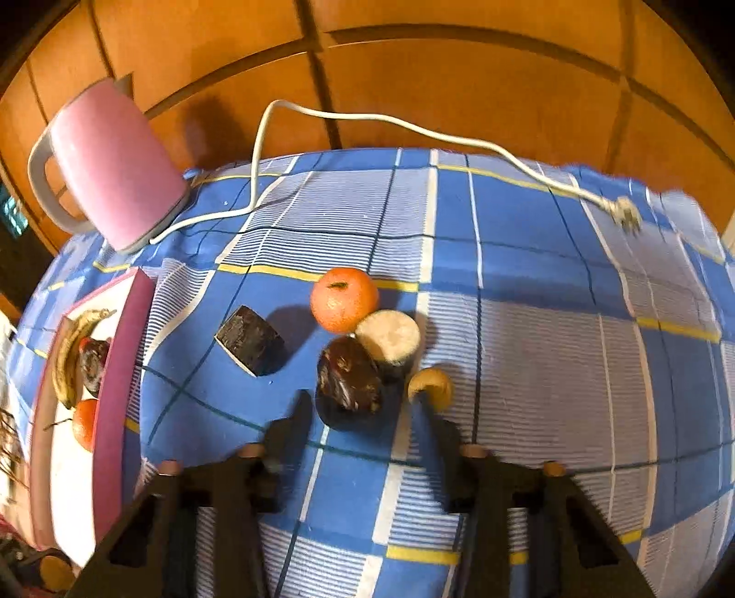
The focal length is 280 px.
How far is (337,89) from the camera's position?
10.07 inches

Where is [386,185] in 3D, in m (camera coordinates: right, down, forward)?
(0.023, -0.127, 0.244)

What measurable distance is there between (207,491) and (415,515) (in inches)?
3.68

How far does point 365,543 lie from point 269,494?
0.247ft

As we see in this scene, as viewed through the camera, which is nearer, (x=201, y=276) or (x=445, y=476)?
(x=445, y=476)

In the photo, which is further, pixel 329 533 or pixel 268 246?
pixel 268 246

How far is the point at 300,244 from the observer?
213 mm

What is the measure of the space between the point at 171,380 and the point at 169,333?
0.040 metres

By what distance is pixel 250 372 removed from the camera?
144 millimetres

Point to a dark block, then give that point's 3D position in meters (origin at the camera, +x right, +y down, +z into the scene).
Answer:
[251, 341], at (-0.058, 0.010, 0.139)

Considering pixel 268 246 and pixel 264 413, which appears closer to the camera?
pixel 264 413

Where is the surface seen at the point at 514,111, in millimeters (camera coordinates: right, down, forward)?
(177, -243, 224)

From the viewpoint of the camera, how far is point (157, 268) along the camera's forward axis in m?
0.232

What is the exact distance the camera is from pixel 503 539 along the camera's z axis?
41mm

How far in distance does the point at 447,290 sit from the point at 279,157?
30.3 cm

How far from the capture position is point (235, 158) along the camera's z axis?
0.355m

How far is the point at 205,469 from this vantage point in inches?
2.70

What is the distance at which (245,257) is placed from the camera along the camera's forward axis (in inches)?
8.39
